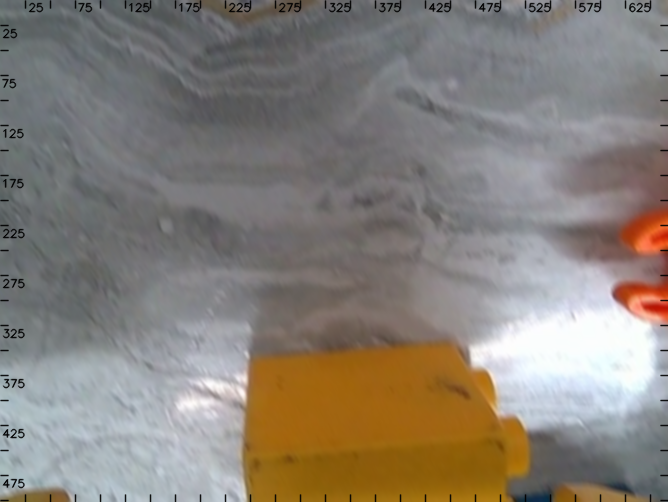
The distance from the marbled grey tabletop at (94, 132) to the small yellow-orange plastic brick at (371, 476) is 7.0 centimeters.
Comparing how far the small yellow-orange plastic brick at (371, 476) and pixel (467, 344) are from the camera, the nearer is the small yellow-orange plastic brick at (371, 476).
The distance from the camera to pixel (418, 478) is 9.4 centimeters.
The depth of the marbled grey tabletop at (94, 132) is 10.5 centimeters.
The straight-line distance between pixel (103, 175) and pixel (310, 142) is 3.5 centimeters.
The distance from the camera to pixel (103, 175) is 10.8 centimeters.
